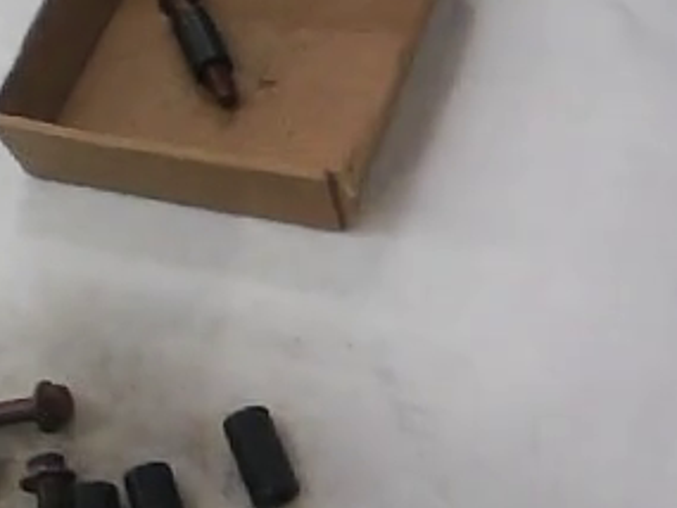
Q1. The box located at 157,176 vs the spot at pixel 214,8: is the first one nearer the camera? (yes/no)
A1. yes

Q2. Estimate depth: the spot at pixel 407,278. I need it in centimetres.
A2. 45.6

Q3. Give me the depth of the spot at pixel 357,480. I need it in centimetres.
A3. 41.3

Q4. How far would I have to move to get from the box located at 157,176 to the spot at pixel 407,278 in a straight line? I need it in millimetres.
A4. 107

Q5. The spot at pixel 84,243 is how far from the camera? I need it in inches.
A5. 19.2

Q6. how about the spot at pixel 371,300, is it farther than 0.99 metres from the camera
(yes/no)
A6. no

